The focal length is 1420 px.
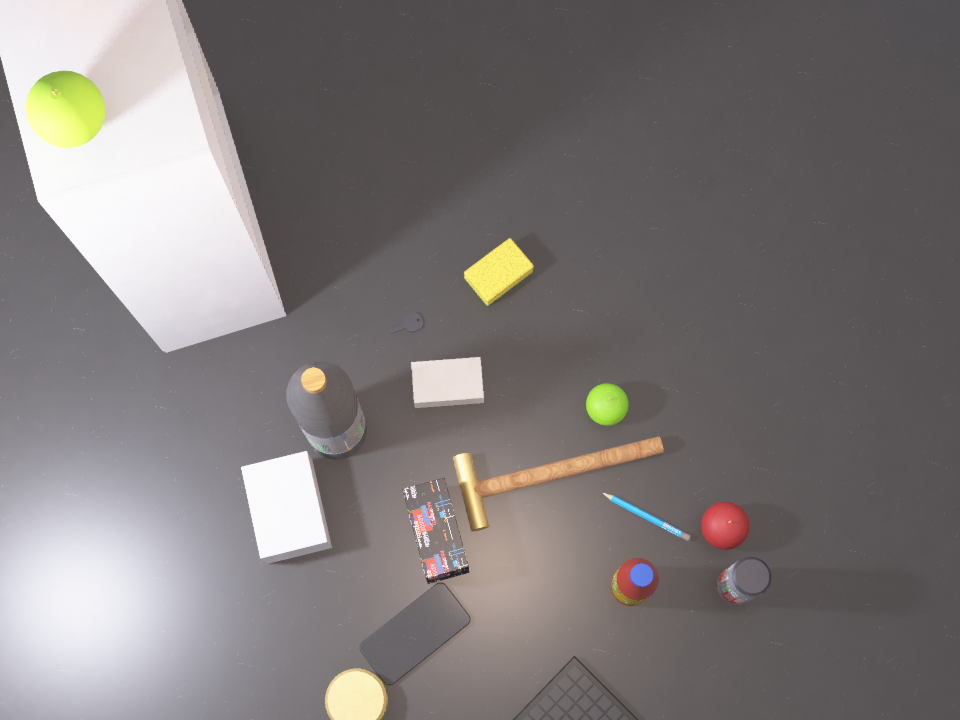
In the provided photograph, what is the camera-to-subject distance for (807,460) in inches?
81.40

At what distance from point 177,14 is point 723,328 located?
0.904 m

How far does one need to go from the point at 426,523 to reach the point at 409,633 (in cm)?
16.4

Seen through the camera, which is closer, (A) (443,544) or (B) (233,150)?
(A) (443,544)

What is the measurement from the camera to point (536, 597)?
201.7 cm

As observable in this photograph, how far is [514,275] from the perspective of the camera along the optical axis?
2104 mm

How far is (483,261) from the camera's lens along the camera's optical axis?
6.922ft

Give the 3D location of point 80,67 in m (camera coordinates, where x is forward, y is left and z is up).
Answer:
(1.550, 0.437, 0.320)

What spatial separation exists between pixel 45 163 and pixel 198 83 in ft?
0.994

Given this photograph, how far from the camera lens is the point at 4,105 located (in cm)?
220.9

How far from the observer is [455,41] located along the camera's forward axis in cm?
223.8

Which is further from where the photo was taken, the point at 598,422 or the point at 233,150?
the point at 233,150

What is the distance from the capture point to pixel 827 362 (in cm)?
210.5

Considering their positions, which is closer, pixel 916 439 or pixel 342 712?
pixel 342 712

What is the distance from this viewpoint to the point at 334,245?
7.057ft

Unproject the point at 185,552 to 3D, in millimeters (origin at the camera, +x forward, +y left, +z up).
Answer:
(2033, 423, -276)

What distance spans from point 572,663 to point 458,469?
31.7cm
